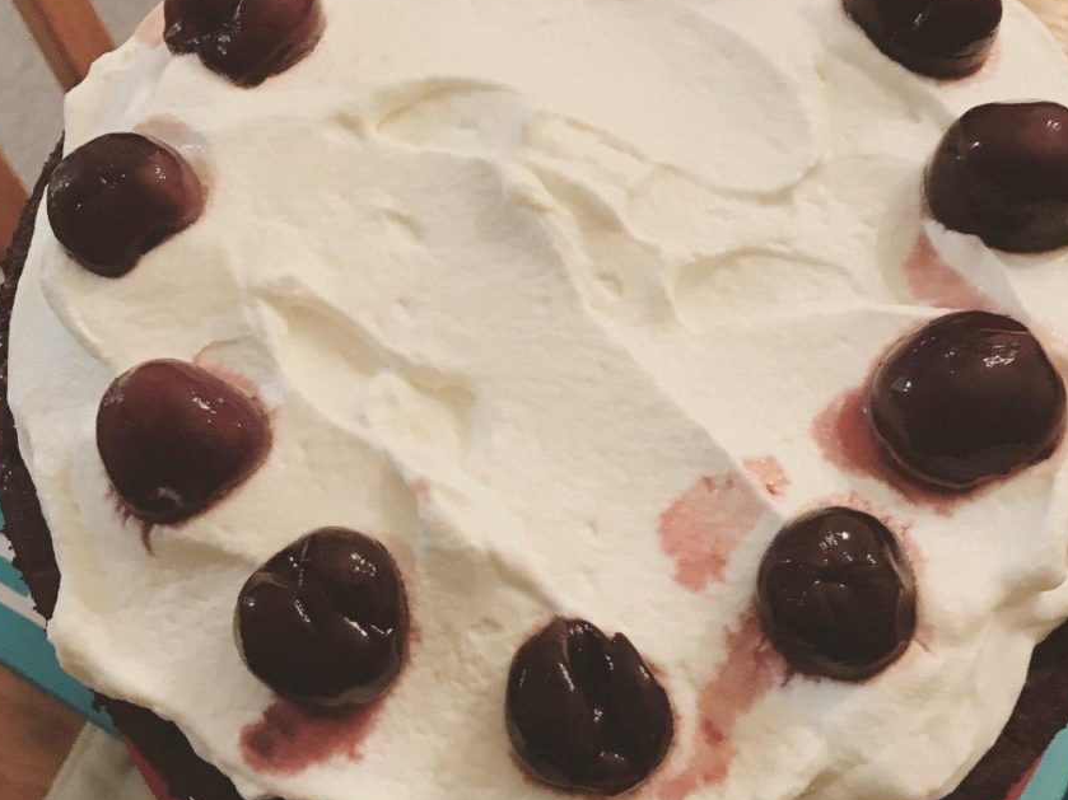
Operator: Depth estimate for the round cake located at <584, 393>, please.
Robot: 29.9cm
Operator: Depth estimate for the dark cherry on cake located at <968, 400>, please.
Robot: 28.5cm
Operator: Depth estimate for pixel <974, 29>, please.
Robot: 32.1cm
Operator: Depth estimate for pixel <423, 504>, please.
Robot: 28.7cm
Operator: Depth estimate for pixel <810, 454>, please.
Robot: 29.7cm
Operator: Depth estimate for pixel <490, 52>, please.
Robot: 32.7cm
